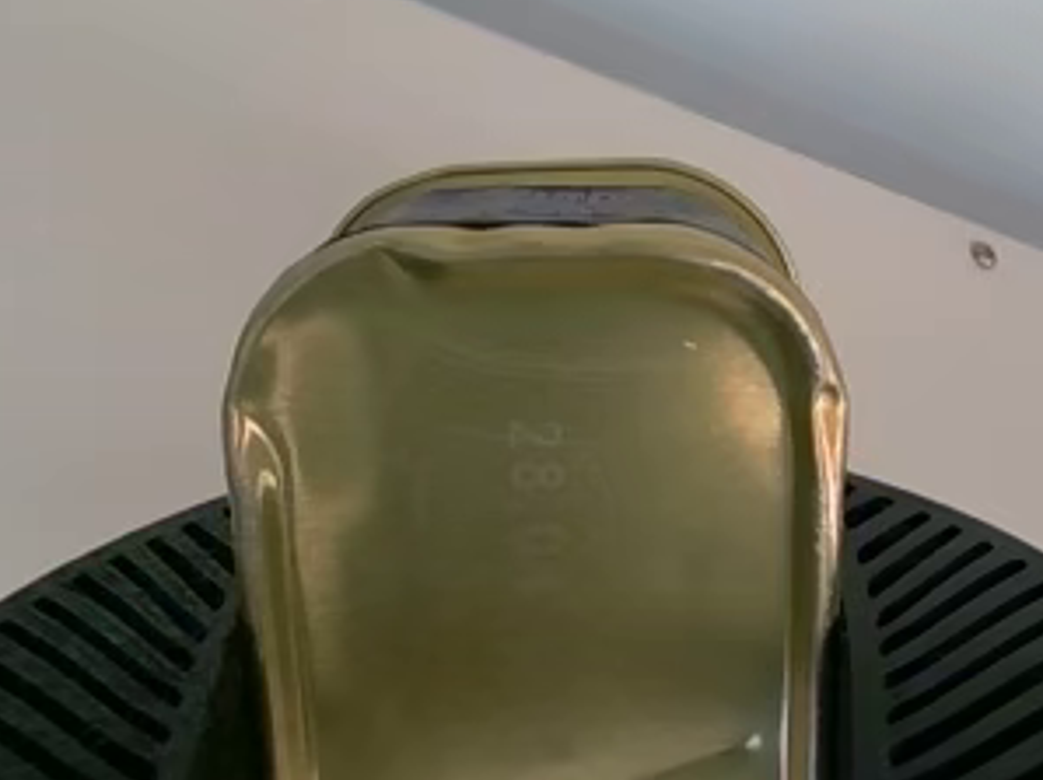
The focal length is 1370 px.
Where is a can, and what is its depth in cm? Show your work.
Position in the image: (540, 407)
Edges: (266, 701), (818, 682)
Apparent size = sqrt((818 - 266)**2 + (701 - 682)**2) = 552 px
True size ~ 4.4 cm
Distance from the camera = focal length * true size / apparent size = 1370 * 4.4 / 552 = 10.9 cm
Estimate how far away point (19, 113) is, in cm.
40.6
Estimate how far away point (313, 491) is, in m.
0.105
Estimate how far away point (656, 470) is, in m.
0.106
